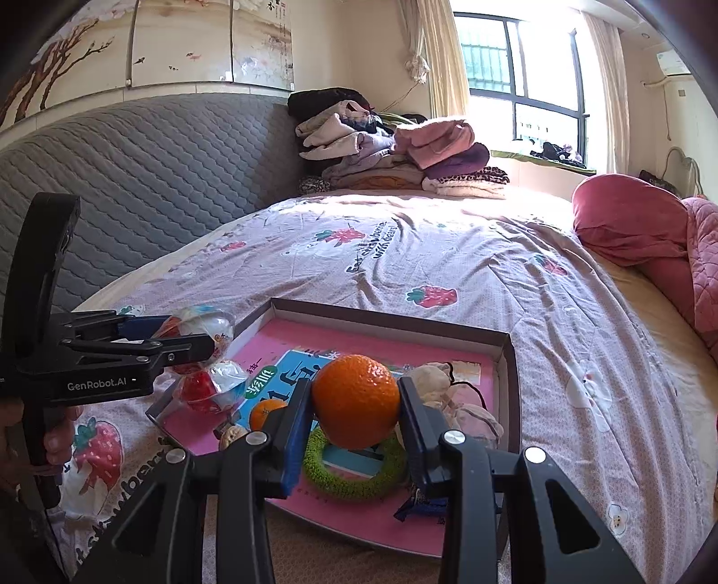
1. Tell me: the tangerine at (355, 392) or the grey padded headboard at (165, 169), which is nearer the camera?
the tangerine
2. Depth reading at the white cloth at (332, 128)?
41.7 inches
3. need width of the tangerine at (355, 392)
1.3 inches
